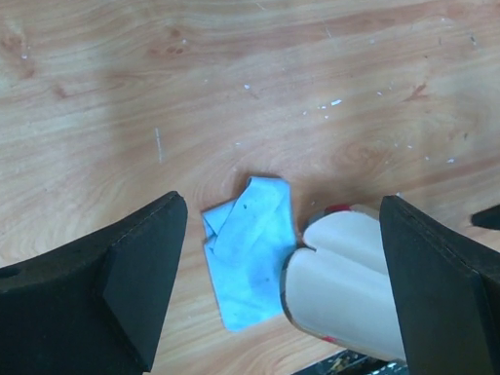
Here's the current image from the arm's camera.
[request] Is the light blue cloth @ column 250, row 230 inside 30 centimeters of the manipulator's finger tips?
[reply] yes
